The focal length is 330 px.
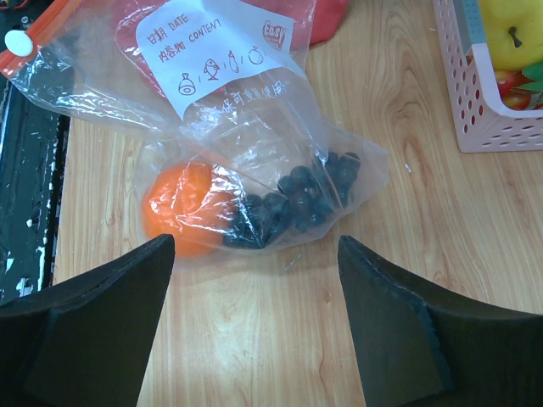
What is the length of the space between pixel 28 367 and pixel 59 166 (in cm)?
35.6

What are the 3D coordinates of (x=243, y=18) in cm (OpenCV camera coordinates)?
(-1.5, -10.8, 19.4)

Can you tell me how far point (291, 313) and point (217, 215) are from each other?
0.357ft

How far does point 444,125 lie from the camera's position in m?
0.322

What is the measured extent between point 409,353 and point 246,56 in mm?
163

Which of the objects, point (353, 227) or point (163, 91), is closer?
point (163, 91)

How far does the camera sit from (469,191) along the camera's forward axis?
11.87 inches

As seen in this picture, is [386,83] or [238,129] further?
[386,83]

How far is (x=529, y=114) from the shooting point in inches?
9.01

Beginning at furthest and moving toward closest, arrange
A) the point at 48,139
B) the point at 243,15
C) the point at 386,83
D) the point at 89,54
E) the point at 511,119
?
the point at 48,139 → the point at 386,83 → the point at 511,119 → the point at 89,54 → the point at 243,15

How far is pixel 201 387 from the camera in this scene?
0.915 ft

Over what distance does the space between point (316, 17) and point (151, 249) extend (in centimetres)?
32.3

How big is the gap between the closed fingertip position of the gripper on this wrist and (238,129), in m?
0.094

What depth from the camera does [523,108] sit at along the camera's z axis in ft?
0.966

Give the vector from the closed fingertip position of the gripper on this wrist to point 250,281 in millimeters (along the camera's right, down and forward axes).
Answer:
(-10, 53, 150)

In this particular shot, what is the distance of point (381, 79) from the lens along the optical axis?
344mm

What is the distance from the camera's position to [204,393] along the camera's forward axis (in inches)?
10.92

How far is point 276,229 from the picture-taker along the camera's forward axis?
0.813 ft

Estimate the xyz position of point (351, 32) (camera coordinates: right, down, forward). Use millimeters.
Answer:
(92, -188, 364)

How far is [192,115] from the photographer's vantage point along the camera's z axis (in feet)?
0.679

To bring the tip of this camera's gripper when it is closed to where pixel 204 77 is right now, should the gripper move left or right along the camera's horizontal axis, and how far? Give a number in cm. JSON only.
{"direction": "left", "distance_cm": 3.3}

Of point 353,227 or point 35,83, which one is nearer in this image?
point 35,83

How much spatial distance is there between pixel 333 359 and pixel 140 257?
219mm

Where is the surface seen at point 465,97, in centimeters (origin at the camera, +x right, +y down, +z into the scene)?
(17.4, -9.3, 29.1)

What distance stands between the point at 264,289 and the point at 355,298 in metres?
0.183

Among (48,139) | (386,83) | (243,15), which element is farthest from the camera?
(48,139)

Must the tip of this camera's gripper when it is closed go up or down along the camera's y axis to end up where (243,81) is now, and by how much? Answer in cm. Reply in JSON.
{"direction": "up", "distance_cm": 9.0}
